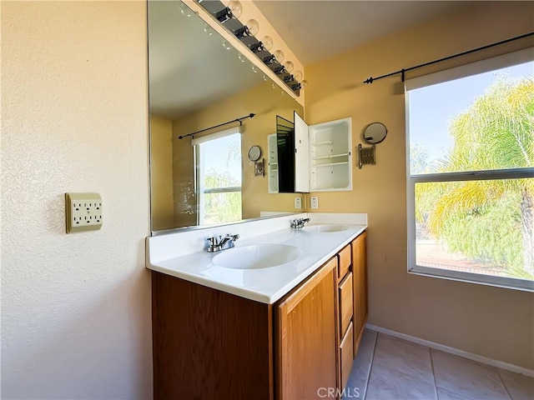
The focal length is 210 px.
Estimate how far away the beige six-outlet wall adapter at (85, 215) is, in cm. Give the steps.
Opposite edges: (83, 192), (83, 231)
True span: about 12.5 cm
Apparent span = 231 - 192 = 39 px
Depth = focal length * true span / apparent span = 210 * 12.5 / 39 = 67.3 cm
